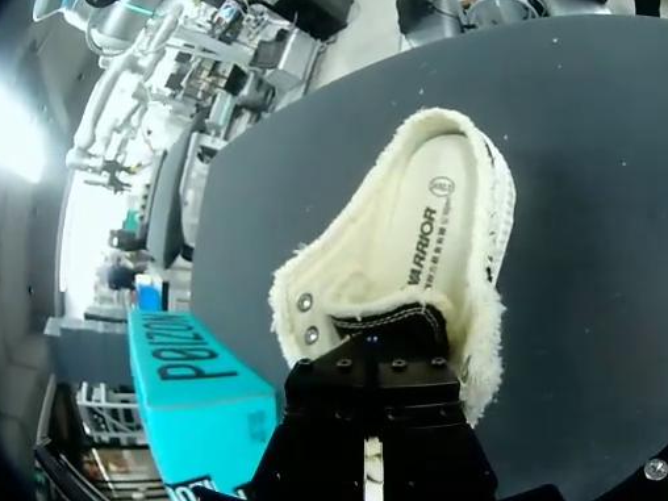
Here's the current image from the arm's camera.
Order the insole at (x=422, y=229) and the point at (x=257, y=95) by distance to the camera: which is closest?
insole at (x=422, y=229)

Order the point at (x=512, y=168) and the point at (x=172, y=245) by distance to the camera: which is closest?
point at (x=512, y=168)

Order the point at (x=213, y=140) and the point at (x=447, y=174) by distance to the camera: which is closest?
point at (x=447, y=174)

